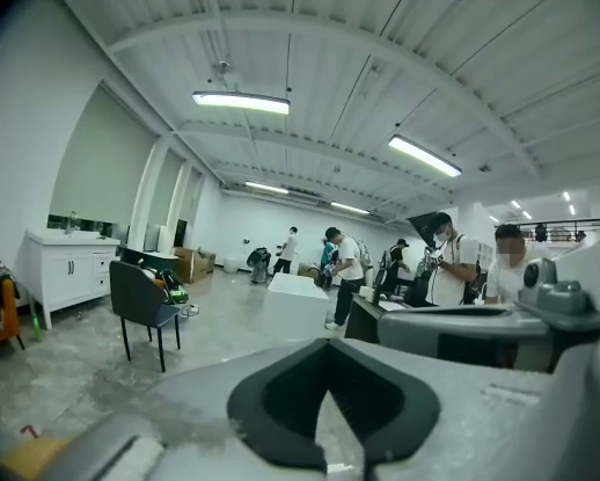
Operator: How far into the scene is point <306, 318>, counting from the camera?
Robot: 194.6 centimetres.
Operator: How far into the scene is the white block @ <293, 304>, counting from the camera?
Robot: 194.5 centimetres.
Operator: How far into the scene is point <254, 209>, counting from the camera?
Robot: 526.1 centimetres.
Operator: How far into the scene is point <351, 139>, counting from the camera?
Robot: 245.7 centimetres.
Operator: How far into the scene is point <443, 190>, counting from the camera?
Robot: 287.1 centimetres.
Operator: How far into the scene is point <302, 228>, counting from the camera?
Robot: 523.0 centimetres.
